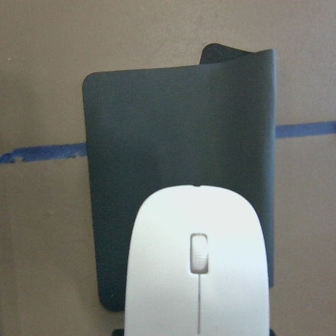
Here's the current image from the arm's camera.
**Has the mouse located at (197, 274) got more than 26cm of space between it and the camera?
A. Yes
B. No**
B

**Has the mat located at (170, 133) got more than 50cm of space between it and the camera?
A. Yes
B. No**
B

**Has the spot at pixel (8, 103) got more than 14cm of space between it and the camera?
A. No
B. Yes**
B

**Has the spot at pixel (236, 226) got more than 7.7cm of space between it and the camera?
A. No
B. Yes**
B

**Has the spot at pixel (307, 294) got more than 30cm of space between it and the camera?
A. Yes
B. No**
B

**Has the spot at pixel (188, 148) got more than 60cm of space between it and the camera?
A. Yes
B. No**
B

